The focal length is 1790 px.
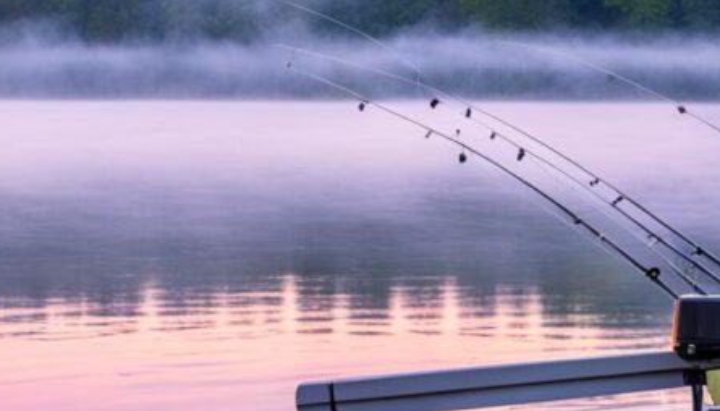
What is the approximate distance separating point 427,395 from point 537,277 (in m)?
21.1

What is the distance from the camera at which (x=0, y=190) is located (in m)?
52.8

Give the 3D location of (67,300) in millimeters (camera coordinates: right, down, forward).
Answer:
(-3969, 1285, 24209)

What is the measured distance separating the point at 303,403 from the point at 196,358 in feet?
35.1

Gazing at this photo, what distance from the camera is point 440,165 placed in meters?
74.2

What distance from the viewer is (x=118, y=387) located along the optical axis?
52.4ft

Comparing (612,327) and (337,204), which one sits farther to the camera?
(337,204)

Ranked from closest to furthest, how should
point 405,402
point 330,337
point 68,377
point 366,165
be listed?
1. point 405,402
2. point 68,377
3. point 330,337
4. point 366,165

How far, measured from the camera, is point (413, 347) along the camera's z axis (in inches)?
770

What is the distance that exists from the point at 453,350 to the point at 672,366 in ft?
35.5

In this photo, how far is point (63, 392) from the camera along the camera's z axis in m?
15.7

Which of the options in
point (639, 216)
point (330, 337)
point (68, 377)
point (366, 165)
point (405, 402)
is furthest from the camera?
point (366, 165)

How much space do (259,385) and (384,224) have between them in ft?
81.0

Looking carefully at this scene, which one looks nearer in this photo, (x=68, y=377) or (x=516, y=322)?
(x=68, y=377)

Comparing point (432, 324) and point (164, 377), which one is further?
point (432, 324)

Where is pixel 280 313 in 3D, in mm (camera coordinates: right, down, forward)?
(-1003, 1359, 22662)

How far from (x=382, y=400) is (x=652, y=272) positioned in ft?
5.94

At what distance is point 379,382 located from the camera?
307 inches

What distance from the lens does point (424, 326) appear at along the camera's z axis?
21.6 meters

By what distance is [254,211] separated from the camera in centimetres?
4489

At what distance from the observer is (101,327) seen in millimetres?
20822

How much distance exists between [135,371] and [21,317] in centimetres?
527

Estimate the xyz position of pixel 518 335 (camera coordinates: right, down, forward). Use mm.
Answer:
(1824, 1500, 20782)
